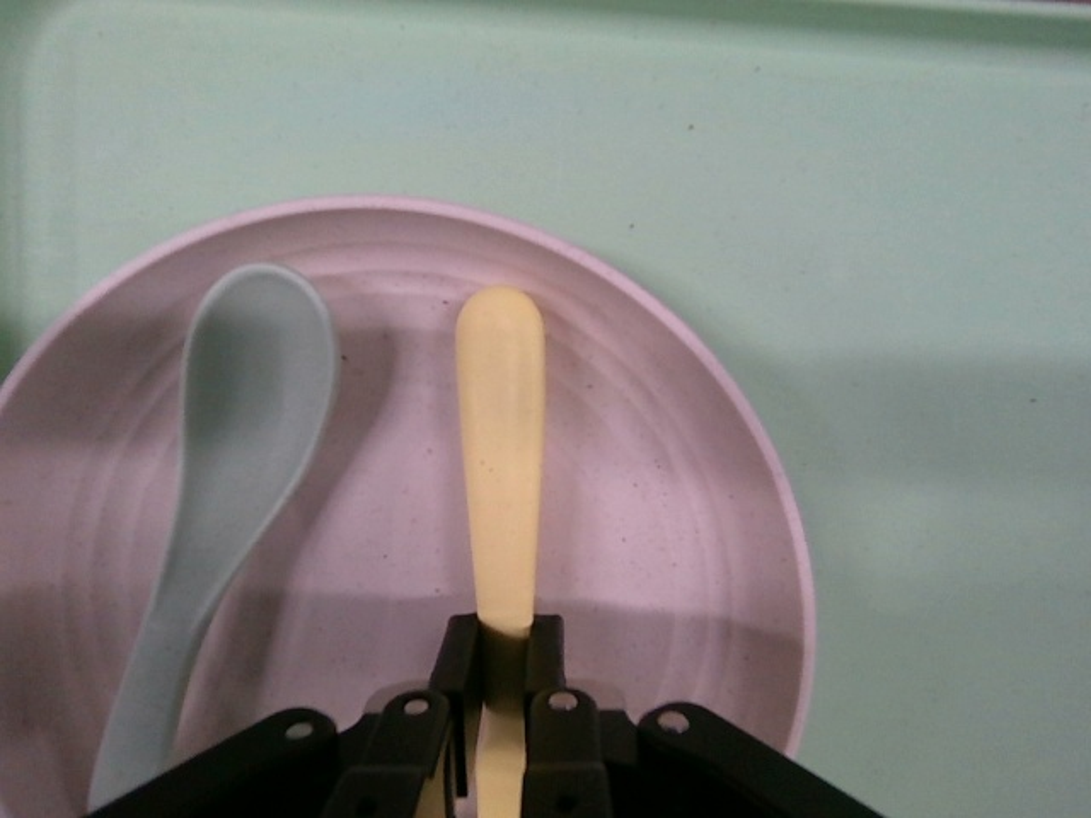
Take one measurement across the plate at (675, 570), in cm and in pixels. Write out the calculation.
True size ~ 11.8 cm
Edges: (363, 198), (405, 679)
Size in pixels = sqrt((405 - 363)**2 + (679 - 198)**2) = 483 px
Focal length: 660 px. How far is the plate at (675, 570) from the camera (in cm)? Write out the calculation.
Distance from the camera = focal length * true size / size in pixels = 660 * 11.8 / 483 = 16.1 cm
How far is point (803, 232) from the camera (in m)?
0.163
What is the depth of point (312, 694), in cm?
17.0
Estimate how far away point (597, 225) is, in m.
0.163
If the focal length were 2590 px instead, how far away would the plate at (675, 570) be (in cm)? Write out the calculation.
Distance from the camera = focal length * true size / size in pixels = 2590 * 11.8 / 483 = 63.3 cm
